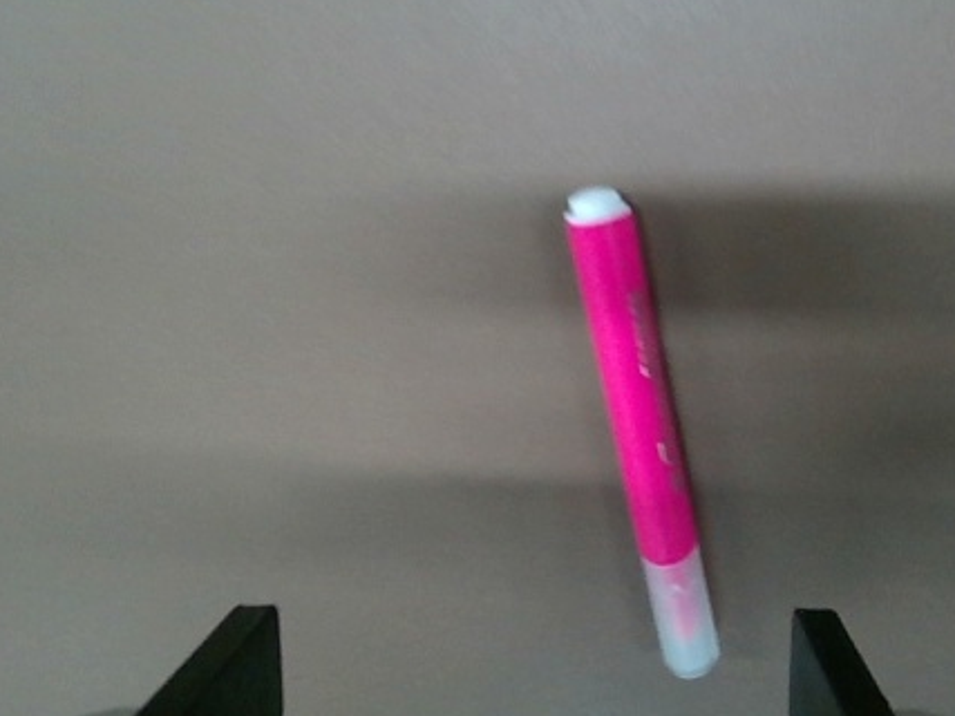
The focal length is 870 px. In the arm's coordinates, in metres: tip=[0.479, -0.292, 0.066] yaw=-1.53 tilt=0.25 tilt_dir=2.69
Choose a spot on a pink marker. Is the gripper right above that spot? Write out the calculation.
Pink marker: at (602, 233)
Where the gripper would land: (587, 448)
Error right in the image ≈ 0.007 m
Error up in the image ≈ 0.063 m
Image right, in the arm's axes = (cos(yaw), sin(yaw)) = (cos(-1.53), sin(-1.53)) = (0.041, -0.999)
Image up, in the arm's axes = (-sin(yaw), cos(yaw)) = (0.999, 0.041)
Move = error right * image right + error up * image up = 0.007 * (0.041, -0.999) + 0.063 * (0.999, 0.041) = (0.063, -0.004) m
Goal = tip + move = (0.479, -0.292) + (0.063, -0.004) = (0.542, -0.296) m
Distance to move = sqrt(0.063^2 + (-0.004)^2) = 0.063 m
Lined up (within 0.02 m)? 0.063 >= 0.02, so no
